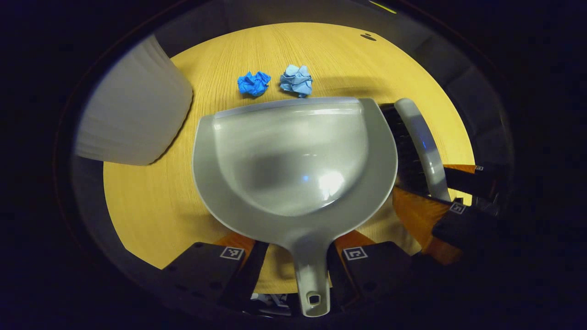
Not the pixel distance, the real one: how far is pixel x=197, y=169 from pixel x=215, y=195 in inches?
1.3

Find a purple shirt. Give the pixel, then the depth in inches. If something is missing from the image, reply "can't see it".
can't see it

